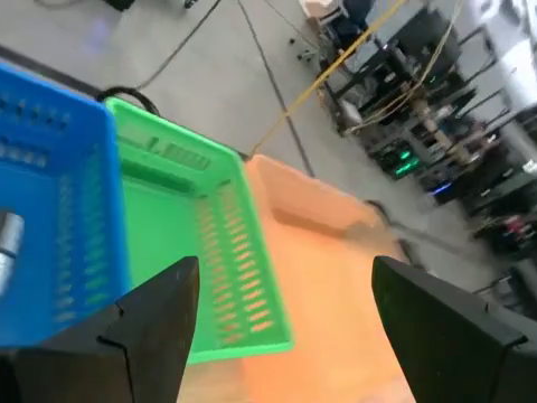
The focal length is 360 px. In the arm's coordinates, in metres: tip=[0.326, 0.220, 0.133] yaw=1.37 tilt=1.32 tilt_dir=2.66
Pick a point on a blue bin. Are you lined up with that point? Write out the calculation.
Blue bin: pixel (36, 268)
Where the gripper would land if lowered straight down: (69, 388)
Error right in the picture ≈ -0.038 m
Error up in the picture ≈ 0.047 m
Picture right, in the arm's axes = (cos(yaw), sin(yaw)) = (cos(1.37), sin(1.37)) = (0.199, 0.980)
Picture up, in the arm's axes = (-sin(yaw), cos(yaw)) = (-0.980, 0.199)
Move = error right × picture right + error up × picture up = -0.038 × (0.199, 0.980) + 0.047 × (-0.980, 0.199) = (-0.054, -0.028) m
Target = tip + move = (0.326, 0.220) + (-0.054, -0.028) = (0.272, 0.192) m
Distance to move = √((-0.054)² + (-0.028)²) = 0.061 m
Lined up (within 0.02 m)? 0.061 ≥ 0.02, so no
